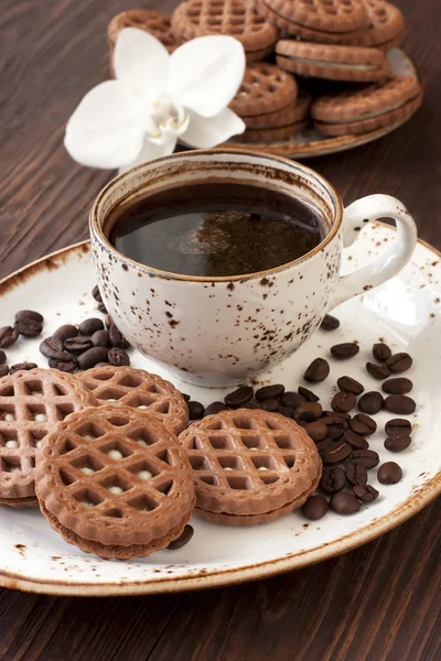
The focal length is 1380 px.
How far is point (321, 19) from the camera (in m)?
0.630
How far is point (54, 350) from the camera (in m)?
0.486
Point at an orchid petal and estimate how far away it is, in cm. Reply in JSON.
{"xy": [106, 127], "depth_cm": 59.5}
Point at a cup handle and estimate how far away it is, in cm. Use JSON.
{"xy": [386, 259], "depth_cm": 47.4}
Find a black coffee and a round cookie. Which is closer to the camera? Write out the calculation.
Black coffee: at (215, 229), depth ≈ 47.6 cm
Round cookie: at (115, 483), depth ≈ 40.8 cm
Depths: 40.8 < 47.6
Answer: round cookie
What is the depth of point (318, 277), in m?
0.444
